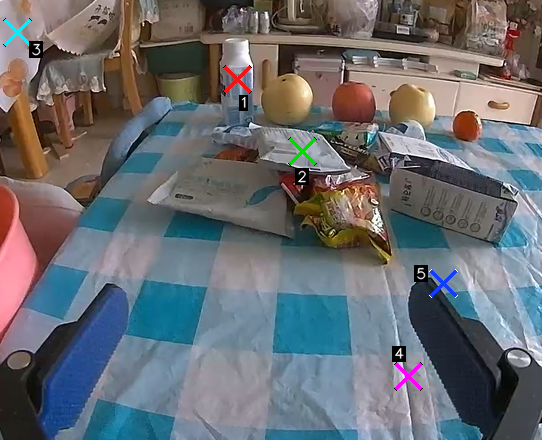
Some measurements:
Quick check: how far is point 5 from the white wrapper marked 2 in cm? Estimated: 18.2 centimetres.
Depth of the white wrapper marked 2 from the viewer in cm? Depth: 33.5 centimetres.
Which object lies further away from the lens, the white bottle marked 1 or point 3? I think point 3.
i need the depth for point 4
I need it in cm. It's roughly 21.0 centimetres from the lens.
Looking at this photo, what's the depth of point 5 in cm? It's roughly 27.6 centimetres from the lens.
